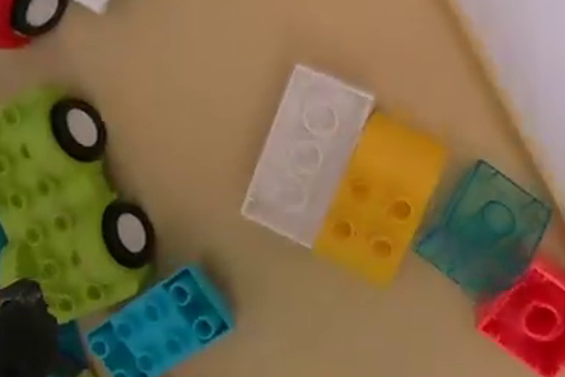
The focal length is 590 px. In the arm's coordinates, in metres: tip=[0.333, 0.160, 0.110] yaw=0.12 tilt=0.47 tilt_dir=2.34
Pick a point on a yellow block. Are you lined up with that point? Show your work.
Yellow block: pixel (383, 196)
Where the gripper would land: (434, 173)
Error right in the picture ≈ -0.017 m
Error up in the picture ≈ -0.008 m
Picture right, in the arm's axes = (cos(yaw), sin(yaw)) = (cos(0.12), sin(0.12)) = (0.993, 0.120)
Picture up, in the arm's axes = (-sin(yaw), cos(yaw)) = (-0.120, 0.993)
Move = error right × picture right + error up × picture up = -0.017 × (0.993, 0.120) + (-0.008) × (-0.120, 0.993) = (-0.016, -0.010) m
Target = tip + move = (0.333, 0.160) + (-0.016, -0.010) = (0.317, 0.150) m
Length of the move = √((-0.016)² + (-0.010)²) = 0.019 m
Lined up (within 0.02 m)? 0.019 < 0.02, so yes
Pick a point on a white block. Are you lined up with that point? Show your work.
White block: pixel (308, 153)
Where the gripper would land: (434, 173)
Error right in the picture ≈ -0.049 m
Error up in the picture ≈ 0.005 m
Picture right, in the arm's axes = (cos(yaw), sin(yaw)) = (cos(0.12), sin(0.12)) = (0.993, 0.120)
Picture up, in the arm's axes = (-sin(yaw), cos(yaw)) = (-0.120, 0.993)
Move = error right × picture right + error up × picture up = -0.049 × (0.993, 0.120) + 0.005 × (-0.120, 0.993) = (-0.049, -0.001) m
Target = tip + move = (0.333, 0.160) + (-0.049, -0.001) = (0.284, 0.159) m
Length of the move = √((-0.049)² + (-0.001)²) = 0.049 m
Lined up (within 0.02 m)? 0.049 ≥ 0.02, so no
